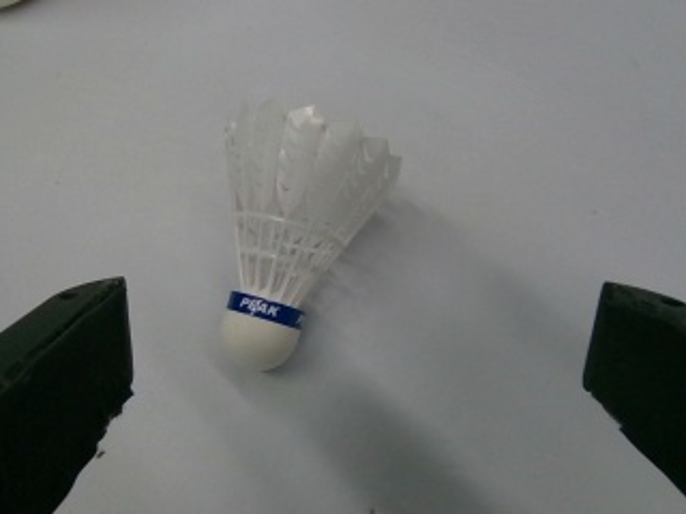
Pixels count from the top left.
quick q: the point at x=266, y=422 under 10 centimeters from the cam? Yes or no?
no
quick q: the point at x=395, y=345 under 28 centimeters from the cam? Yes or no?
yes
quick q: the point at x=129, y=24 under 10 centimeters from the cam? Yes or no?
no
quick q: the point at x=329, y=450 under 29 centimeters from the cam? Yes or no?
yes
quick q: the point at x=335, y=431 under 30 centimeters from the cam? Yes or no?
yes
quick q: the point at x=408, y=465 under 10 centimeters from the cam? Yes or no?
no
